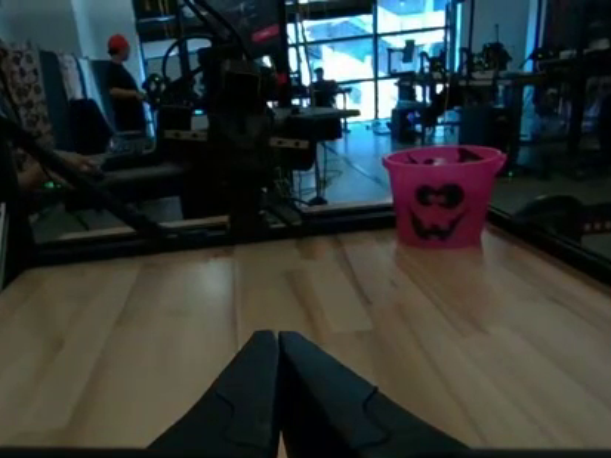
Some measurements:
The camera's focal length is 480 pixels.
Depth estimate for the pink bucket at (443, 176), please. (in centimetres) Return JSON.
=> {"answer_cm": 60.1}
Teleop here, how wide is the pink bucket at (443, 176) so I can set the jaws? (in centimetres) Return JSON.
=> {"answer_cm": 11.9}
